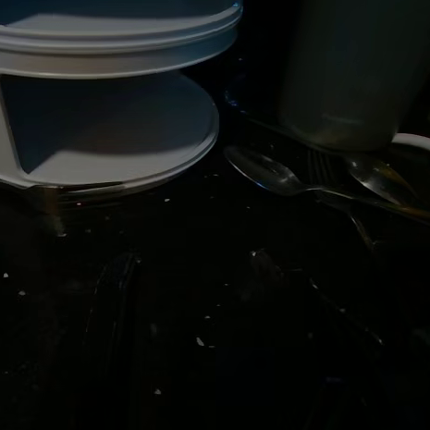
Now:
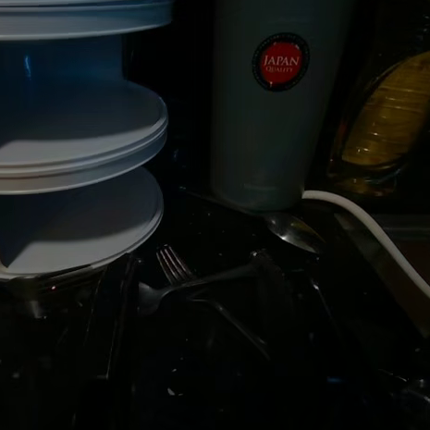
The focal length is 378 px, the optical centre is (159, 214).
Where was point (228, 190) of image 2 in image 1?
[301, 119]
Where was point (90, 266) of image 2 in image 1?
[121, 185]
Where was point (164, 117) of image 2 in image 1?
[237, 6]
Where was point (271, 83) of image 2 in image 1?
out of view
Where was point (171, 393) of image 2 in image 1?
[200, 343]
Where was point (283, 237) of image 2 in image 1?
[365, 183]
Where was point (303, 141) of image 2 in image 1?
[415, 61]
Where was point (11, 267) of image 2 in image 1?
[33, 174]
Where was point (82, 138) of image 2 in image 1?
[128, 16]
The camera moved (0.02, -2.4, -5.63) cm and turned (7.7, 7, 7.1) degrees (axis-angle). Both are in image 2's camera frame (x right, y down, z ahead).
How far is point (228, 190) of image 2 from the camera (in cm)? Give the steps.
Match in image 1: (301, 119)
Lens distortion: small
Corrected for the turn = (301, 119) rotated by (-7.7, -7, -7.1) degrees = (239, 161)
Disparity in y = 161 - 190 = -29 px
Pixels from centre = 161 - 214 = -53 px
Depth = (focal length · move down - pixels from centre · move ahead) / disparity = (378 · (-2.4) - (-53) · (-5.63)) / (-29) = (-907.2 - 298.39) / (-29) = -1205.59 / (-29) = 41.6 cm
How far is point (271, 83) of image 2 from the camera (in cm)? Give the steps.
Match in image 1: out of view, so can't triangulate
Depth by eye ≈ 33.2 cm
